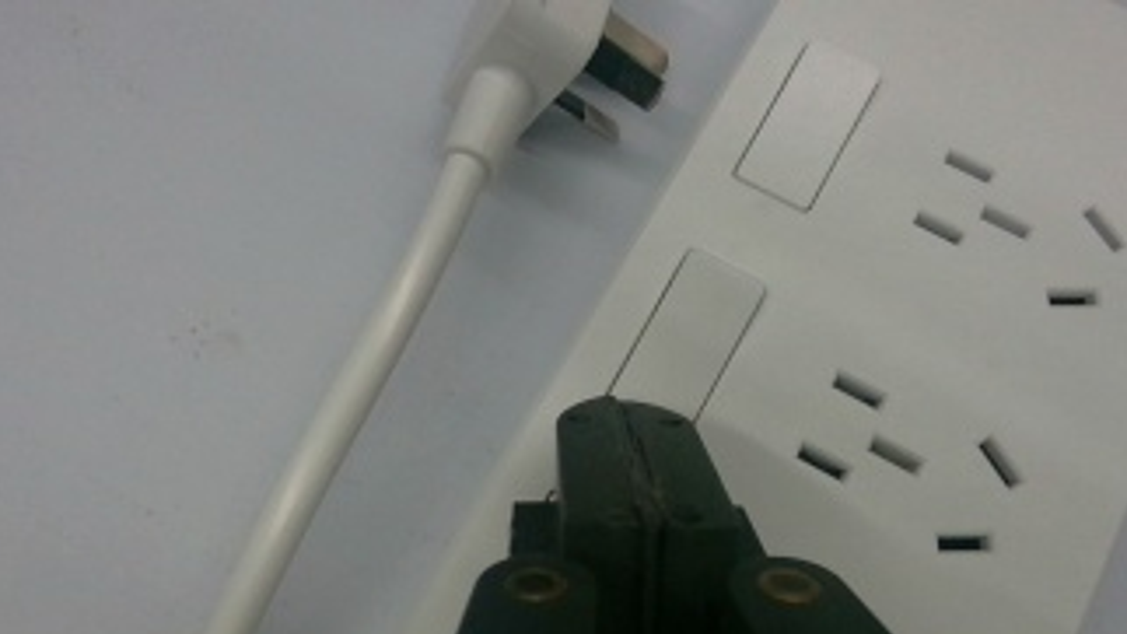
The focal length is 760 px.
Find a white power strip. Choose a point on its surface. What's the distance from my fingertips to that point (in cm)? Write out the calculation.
Where the fingertips would meet: at (611, 464), depth: about 11.2 cm
White power strip: at (911, 295), depth: about 11.9 cm
Ahead = object depth - fingertip depth = 11.9 - 11.2 = 0.7 cm
Right of the fingertips: about 4.7 cm
Down from the fingertips: about -2.6 cm
Total distance = sqrt(ahead^2 + right^2 + down^2) = sqrt(0.7^2 + 4.7^2 + (-2.6)^2) = 5.4 cm
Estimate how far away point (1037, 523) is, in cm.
11.1
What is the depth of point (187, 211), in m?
0.152
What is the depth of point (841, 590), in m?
0.070
